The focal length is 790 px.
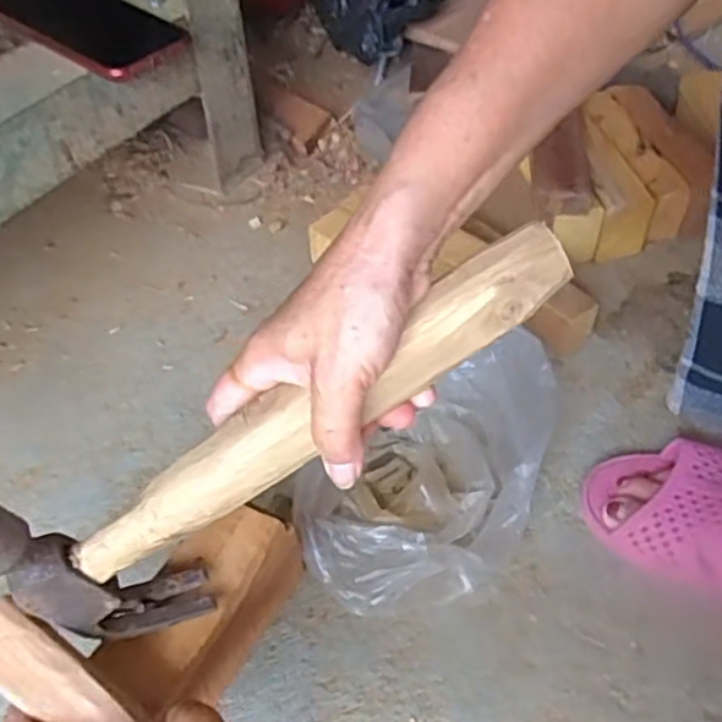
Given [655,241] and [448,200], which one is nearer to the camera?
[448,200]

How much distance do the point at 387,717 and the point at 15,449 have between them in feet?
1.142

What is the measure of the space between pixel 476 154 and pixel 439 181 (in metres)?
0.020

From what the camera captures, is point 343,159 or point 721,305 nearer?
point 721,305

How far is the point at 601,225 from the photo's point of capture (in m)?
0.715

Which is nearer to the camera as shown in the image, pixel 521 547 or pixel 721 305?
pixel 721 305

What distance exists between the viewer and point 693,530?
19.51 inches

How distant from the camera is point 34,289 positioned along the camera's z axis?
2.443ft

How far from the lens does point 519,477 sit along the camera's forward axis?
0.549 metres

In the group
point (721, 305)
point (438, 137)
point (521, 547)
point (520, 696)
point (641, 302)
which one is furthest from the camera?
point (641, 302)

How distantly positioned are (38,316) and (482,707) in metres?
0.500

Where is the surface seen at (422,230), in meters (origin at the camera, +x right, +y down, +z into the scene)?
(0.028, -0.056, 0.347)

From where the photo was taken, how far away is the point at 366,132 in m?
0.805

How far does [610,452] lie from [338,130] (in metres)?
0.475

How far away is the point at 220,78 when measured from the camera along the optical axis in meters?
0.741

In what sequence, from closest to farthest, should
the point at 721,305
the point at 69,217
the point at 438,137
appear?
the point at 438,137, the point at 721,305, the point at 69,217

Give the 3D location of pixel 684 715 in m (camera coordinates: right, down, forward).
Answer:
(0.204, 0.223, 0.465)

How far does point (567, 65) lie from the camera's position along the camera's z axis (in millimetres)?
342

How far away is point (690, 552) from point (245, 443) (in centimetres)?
30.7

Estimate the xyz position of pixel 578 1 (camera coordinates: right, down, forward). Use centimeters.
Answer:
(9.0, -14.7, 33.0)

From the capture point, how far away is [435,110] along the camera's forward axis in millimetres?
342

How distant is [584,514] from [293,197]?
45.0cm

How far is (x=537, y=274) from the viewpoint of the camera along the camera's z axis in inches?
14.22
